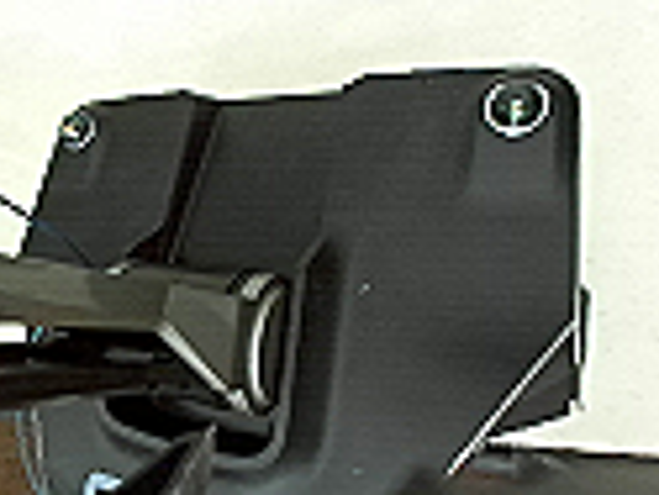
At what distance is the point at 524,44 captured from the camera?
740 millimetres

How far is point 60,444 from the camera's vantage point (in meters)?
0.51

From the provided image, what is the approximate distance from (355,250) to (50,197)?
43.0 centimetres

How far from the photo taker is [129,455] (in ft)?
1.54

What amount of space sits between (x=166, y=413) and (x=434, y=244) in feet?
1.08

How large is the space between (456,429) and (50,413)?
1.432 feet

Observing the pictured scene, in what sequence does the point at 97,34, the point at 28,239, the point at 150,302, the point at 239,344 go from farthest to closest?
the point at 97,34
the point at 28,239
the point at 239,344
the point at 150,302

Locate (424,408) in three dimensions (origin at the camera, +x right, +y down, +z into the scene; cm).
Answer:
(7.8, 13.3, 40.0)

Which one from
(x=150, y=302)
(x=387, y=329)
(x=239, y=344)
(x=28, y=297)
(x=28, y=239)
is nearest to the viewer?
(x=28, y=297)

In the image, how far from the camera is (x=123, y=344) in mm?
325

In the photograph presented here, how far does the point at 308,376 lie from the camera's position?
1.377 feet

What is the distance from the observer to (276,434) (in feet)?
1.30

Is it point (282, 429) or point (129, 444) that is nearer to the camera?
point (282, 429)

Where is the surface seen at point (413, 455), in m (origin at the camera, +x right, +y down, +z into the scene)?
(0.068, 0.169, 0.391)

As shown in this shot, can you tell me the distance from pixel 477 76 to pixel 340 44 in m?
0.43

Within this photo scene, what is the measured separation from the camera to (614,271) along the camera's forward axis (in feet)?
2.11

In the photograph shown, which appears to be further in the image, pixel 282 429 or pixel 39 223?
pixel 39 223

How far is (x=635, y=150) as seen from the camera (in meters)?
0.67

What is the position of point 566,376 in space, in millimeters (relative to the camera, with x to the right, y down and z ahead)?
(193, 106, 404)

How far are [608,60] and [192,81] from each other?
68.9cm

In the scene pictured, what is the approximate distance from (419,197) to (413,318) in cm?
11.4

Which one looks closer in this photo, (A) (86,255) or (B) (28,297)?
(B) (28,297)

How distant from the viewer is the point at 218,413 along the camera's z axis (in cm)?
46.6
